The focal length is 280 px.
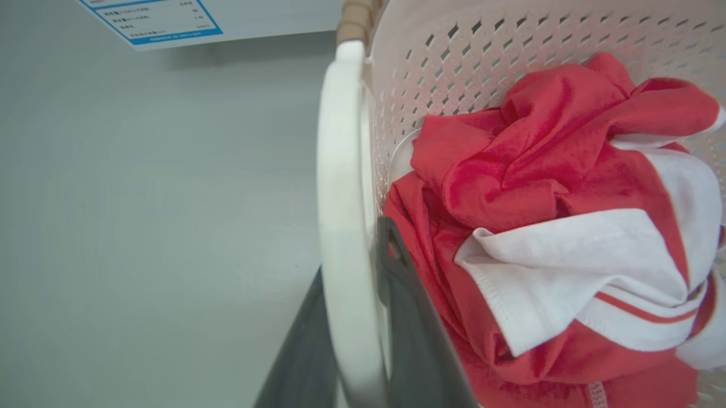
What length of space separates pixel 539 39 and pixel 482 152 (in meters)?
0.072

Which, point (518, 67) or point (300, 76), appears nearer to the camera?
point (518, 67)

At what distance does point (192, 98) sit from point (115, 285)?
16.9 cm

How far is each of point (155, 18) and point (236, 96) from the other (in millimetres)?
77

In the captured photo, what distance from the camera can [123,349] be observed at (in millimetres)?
211

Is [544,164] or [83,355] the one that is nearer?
[544,164]

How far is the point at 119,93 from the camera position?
233 millimetres

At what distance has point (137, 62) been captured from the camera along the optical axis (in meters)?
0.237

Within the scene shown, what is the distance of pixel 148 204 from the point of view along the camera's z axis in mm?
225

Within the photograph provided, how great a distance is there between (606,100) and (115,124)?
0.365 m

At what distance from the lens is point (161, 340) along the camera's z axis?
212mm

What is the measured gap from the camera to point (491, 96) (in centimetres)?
18.4

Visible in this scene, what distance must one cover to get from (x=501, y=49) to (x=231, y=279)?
0.807 ft

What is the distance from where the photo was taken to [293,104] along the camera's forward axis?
0.237m

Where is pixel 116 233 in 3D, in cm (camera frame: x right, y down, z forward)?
(-20.5, 1.4, 22.1)

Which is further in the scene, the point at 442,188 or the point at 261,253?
the point at 261,253

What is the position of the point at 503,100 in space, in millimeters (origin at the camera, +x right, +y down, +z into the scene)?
(95, -79, 185)

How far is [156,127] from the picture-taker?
0.761ft

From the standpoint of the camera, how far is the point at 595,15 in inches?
5.58

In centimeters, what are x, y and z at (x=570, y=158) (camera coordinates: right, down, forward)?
(11.7, -3.2, 15.3)

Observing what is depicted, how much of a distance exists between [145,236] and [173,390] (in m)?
0.125
